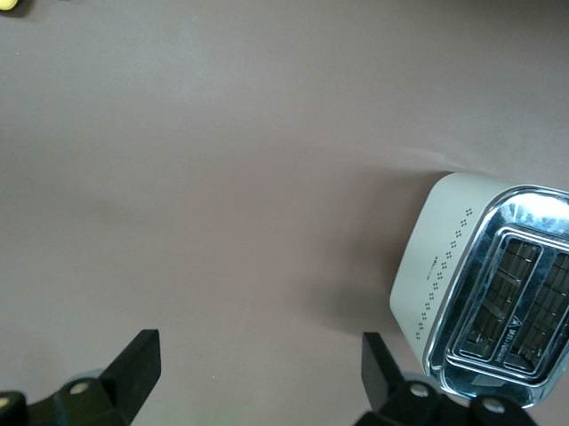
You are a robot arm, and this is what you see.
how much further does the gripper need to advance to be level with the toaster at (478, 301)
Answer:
around 7.6 inches
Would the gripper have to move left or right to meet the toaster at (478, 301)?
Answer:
right
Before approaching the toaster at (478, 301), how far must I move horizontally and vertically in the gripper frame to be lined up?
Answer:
right 8.6 inches, down 2.2 inches
